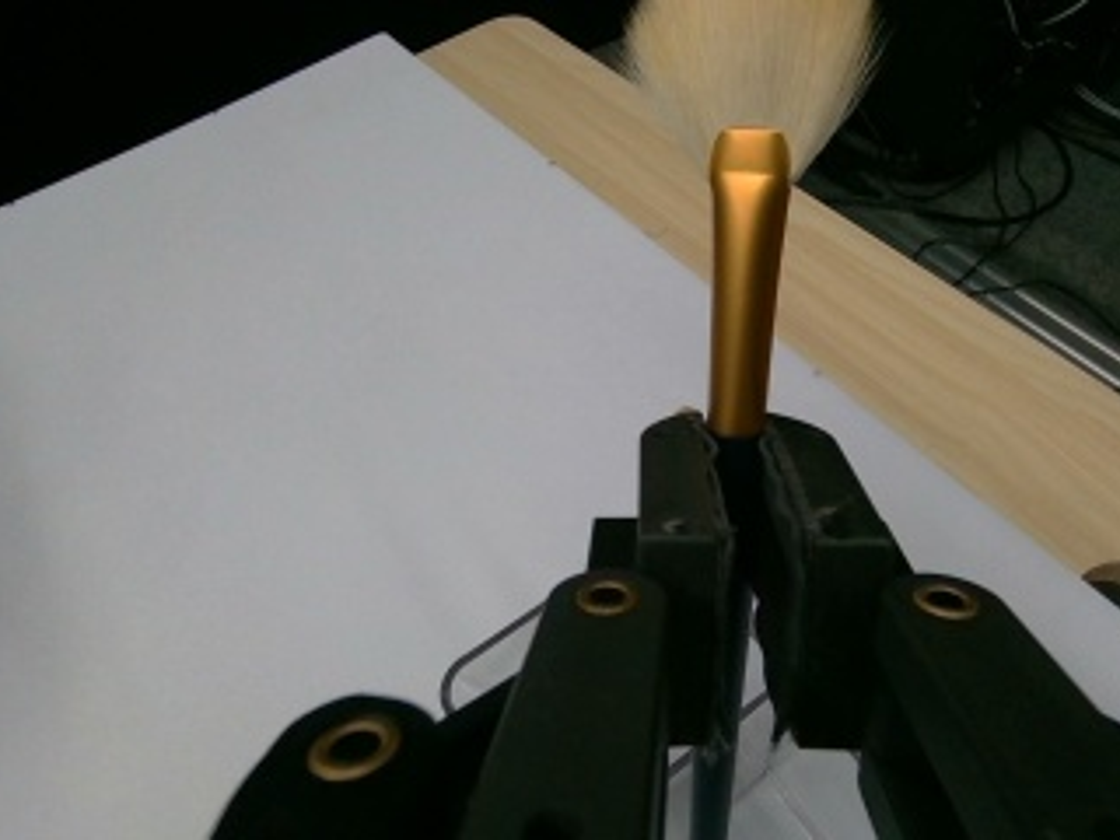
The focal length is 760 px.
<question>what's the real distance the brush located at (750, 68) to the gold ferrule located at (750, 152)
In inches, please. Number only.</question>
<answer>0.4</answer>
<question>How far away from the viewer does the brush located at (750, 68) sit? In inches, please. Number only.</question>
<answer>3.4</answer>
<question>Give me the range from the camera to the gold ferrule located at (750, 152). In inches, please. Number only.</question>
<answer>3.3</answer>
